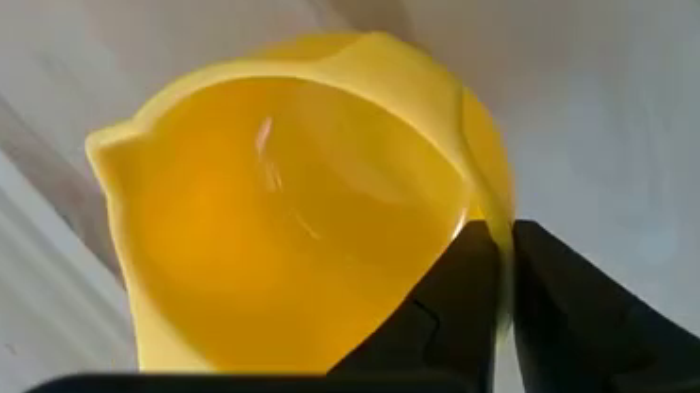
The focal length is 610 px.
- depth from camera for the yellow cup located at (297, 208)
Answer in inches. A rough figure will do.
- 6 in
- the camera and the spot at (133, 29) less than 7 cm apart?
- no
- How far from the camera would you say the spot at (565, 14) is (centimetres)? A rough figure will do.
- 14 cm
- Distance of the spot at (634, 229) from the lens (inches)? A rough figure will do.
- 6 in
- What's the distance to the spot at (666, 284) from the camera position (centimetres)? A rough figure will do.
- 17 cm
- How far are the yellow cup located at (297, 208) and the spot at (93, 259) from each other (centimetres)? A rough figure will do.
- 8 cm
